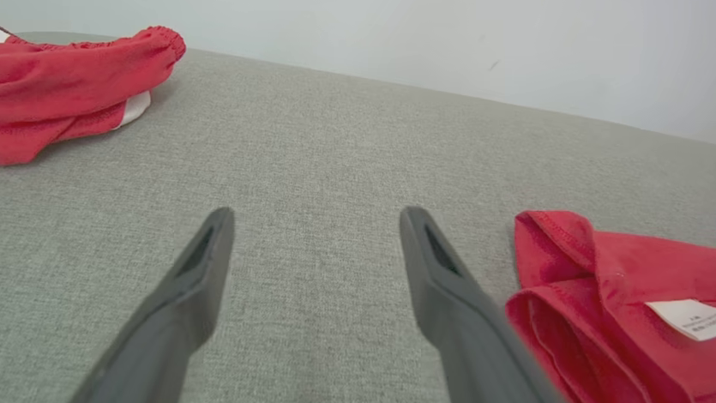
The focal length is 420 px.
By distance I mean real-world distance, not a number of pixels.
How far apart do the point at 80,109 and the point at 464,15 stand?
19.56 inches

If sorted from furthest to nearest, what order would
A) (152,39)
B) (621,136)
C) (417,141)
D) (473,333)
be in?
(621,136)
(417,141)
(152,39)
(473,333)

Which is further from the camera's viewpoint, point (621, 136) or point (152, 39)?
point (621, 136)

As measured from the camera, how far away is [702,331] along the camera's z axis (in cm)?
18.9

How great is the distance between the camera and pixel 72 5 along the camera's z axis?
0.49 metres

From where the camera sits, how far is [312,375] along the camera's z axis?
163mm

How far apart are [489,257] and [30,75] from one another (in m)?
0.25

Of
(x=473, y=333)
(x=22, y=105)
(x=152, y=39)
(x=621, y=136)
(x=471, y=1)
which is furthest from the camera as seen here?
(x=471, y=1)

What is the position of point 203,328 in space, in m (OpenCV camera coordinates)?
(-0.030, 0.025, 0.081)

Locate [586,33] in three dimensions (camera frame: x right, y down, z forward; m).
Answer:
(0.310, -0.230, 0.592)

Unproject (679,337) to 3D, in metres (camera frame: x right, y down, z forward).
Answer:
(0.134, 0.057, 0.190)

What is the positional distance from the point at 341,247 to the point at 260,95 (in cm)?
16.8

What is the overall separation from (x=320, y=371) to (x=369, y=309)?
0.118 ft

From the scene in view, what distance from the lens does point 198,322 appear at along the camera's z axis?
7.9cm

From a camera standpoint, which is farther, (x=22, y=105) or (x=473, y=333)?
(x=22, y=105)

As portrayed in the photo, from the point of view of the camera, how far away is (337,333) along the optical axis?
0.582 feet

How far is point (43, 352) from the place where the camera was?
0.14m

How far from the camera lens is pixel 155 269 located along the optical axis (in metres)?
0.18

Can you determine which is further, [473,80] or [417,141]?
[473,80]

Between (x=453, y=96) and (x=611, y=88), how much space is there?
0.35 metres

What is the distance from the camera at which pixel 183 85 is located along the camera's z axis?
31.0 centimetres

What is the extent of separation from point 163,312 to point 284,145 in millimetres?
203

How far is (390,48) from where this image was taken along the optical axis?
0.57 m
